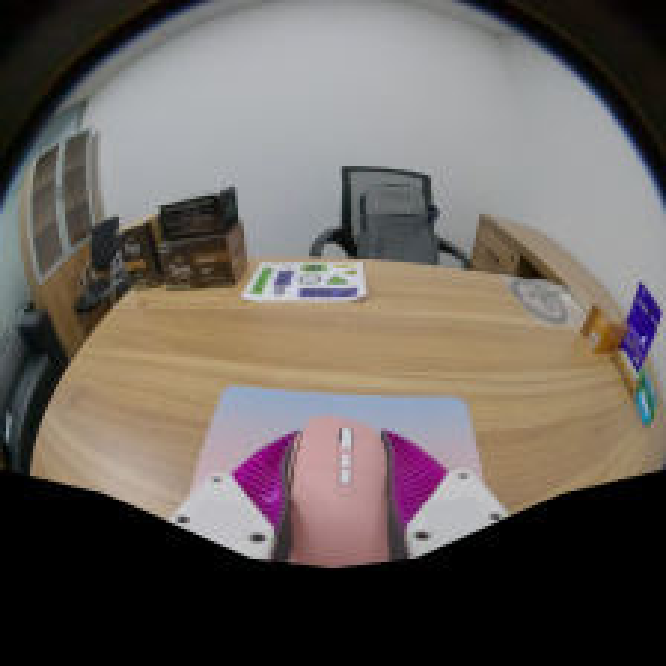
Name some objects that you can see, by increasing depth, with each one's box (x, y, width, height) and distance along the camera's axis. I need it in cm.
- pastel mouse pad: [190, 387, 292, 104], 23.7 cm
- brown cardboard box: [116, 217, 48, 71], 39.2 cm
- brown cardboard box: [158, 220, 89, 71], 40.5 cm
- white sticker sheet: [241, 262, 125, 41], 45.1 cm
- wooden cabinet: [470, 214, 74, 65], 96.6 cm
- black office chair: [309, 166, 161, 102], 103.8 cm

